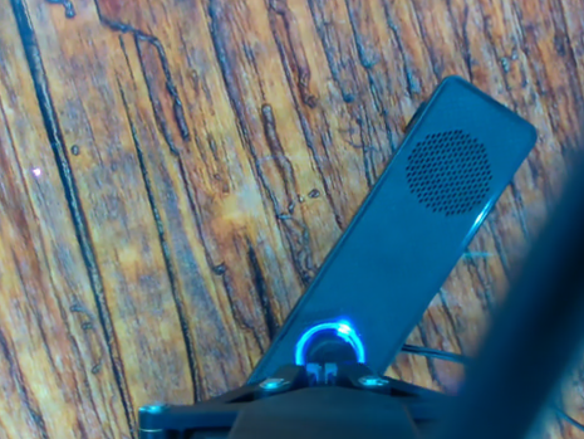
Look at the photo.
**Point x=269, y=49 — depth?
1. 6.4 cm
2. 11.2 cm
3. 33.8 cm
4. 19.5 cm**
3

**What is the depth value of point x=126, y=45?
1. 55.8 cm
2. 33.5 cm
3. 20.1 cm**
2

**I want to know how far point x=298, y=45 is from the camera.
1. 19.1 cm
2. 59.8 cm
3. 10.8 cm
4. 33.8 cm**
4

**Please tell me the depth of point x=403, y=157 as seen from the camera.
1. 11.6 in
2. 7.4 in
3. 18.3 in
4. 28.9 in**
1

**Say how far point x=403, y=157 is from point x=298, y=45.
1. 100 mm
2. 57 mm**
1

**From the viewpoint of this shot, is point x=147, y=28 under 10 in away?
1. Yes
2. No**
2

